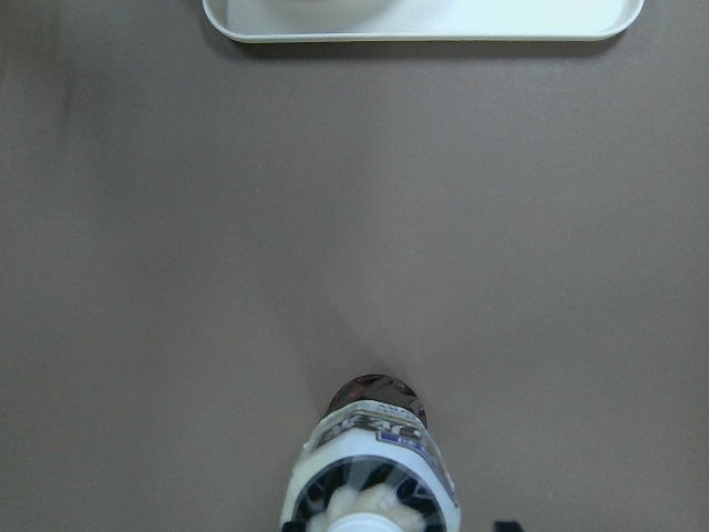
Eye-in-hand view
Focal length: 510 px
**Question:** the depth at pixel (x=390, y=172)?
[A] 19 centimeters
[B] 10 centimeters
[C] 68 centimeters
[D] 36 centimeters
**Answer:** [D]

**Question:** Estimate the real-world distance between pixel (x=434, y=368) and pixel (x=571, y=286).
[A] 6 centimeters
[B] 11 centimeters
**Answer:** [B]

**Question:** Check whether the distance from the camera to pixel (x=394, y=94) is below 30 centimeters.
[A] Yes
[B] No
**Answer:** [B]

**Question:** What's the depth to pixel (x=274, y=82)?
[A] 25 centimeters
[B] 37 centimeters
**Answer:** [B]

**Question:** Is distance camera to pixel (x=571, y=286) smaller than 20 centimeters?
[A] No
[B] Yes
**Answer:** [A]

**Question:** camera to pixel (x=554, y=124) distance pls
[A] 144 centimeters
[B] 289 centimeters
[C] 36 centimeters
[D] 72 centimeters
**Answer:** [C]

**Question:** What's the distance to pixel (x=434, y=368) from the camera position?
[A] 34 centimeters
[B] 60 centimeters
[C] 20 centimeters
**Answer:** [A]

